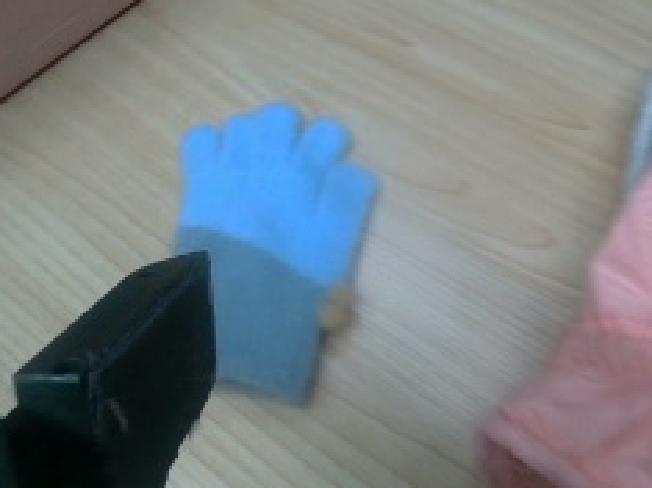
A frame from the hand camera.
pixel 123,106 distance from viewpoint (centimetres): 30.3
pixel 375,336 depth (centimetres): 22.4
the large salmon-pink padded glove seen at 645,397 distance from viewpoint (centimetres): 16.0
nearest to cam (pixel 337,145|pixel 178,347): pixel 178,347
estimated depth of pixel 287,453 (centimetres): 20.7
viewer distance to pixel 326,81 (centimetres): 29.7
